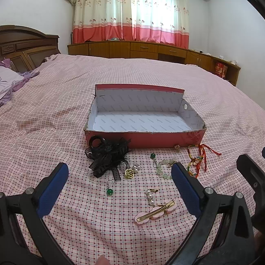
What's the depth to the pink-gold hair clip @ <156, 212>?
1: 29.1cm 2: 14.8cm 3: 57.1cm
2
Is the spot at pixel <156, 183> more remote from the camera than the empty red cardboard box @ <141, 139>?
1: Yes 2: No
2
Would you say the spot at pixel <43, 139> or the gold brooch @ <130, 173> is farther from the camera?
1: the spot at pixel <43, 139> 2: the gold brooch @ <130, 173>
1
